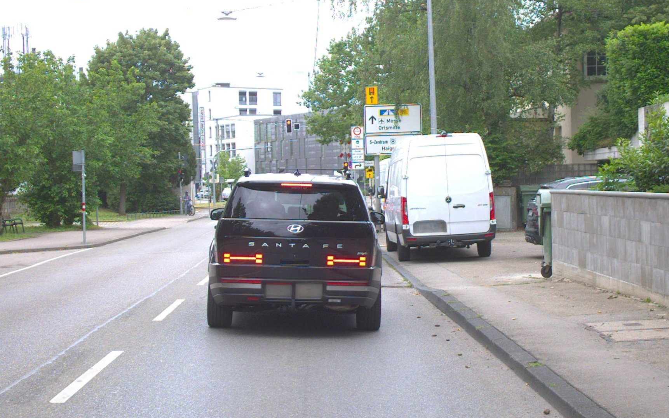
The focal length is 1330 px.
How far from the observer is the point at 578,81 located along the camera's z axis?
153 ft

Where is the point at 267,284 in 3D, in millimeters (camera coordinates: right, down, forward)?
(-674, 759, 13350)

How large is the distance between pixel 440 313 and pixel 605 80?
102 ft

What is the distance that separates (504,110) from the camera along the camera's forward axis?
1676 inches

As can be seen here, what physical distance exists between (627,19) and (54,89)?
64.2 feet

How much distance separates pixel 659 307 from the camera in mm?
14702

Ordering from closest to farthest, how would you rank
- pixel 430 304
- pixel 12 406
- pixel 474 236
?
1. pixel 12 406
2. pixel 430 304
3. pixel 474 236

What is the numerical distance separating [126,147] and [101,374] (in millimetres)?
48752

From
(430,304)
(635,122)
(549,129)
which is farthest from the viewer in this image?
(549,129)

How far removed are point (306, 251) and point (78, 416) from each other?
15.8ft

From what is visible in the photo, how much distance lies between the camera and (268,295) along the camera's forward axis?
13.4 m

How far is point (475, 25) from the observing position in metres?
43.7

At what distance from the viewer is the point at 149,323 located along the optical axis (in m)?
15.0

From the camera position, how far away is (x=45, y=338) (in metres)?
13.5

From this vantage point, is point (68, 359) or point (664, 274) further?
point (664, 274)

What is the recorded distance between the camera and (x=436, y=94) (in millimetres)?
42925

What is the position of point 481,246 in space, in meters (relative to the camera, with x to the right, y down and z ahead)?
(3.18, 0.80, 28.75)

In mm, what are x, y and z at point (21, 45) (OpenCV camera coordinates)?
(-10506, -5460, 44662)

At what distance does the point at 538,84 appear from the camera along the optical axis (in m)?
42.1

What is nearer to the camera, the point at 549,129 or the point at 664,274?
the point at 664,274

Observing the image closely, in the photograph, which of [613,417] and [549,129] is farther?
[549,129]

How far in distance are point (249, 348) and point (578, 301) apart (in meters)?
4.98

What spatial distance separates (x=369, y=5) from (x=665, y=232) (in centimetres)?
3103
